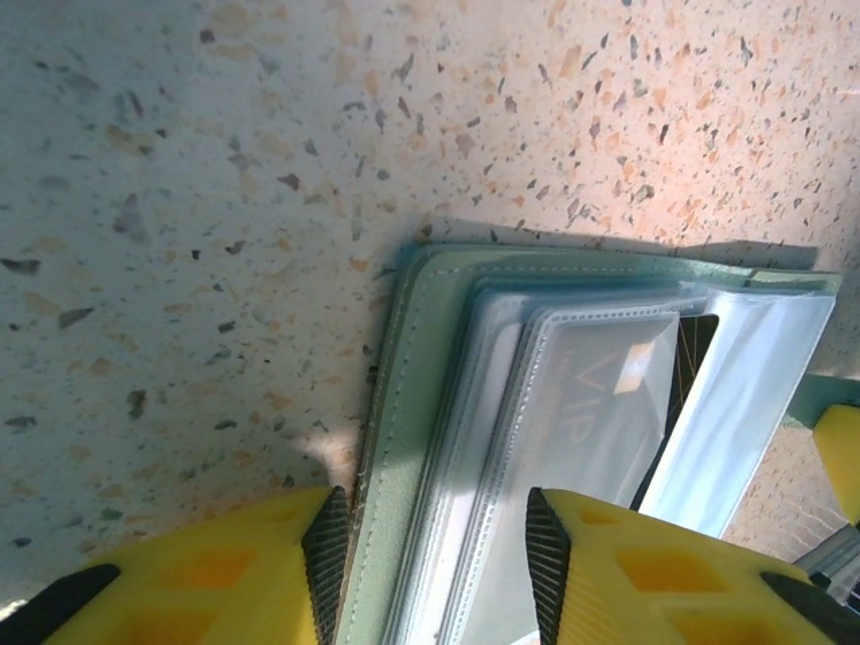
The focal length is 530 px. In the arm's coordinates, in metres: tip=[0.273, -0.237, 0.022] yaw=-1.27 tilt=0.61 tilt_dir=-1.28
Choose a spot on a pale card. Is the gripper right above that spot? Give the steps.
Pale card: pixel (605, 398)
Going straight down, the gripper lands at: (434, 511)
Gap right in the picture ~ 0.036 m
Gap up in the picture ~ 0.013 m
Picture right, in the arm's axes = (cos(yaw), sin(yaw)) = (cos(-1.27), sin(-1.27)) = (0.296, -0.955)
Picture up, in the arm's axes = (-sin(yaw), cos(yaw)) = (0.955, 0.296)
Move = gap right * picture right + gap up * picture up = 0.036 * (0.296, -0.955) + 0.013 * (0.955, 0.296) = (0.023, -0.031) m
Target = tip + move = (0.273, -0.237) + (0.023, -0.031) = (0.296, -0.268) m
Length of the move = sqrt(0.023**2 + (-0.031)**2) = 0.039 m
Lined up (within 0.02 m)? 0.039 >= 0.02, so no
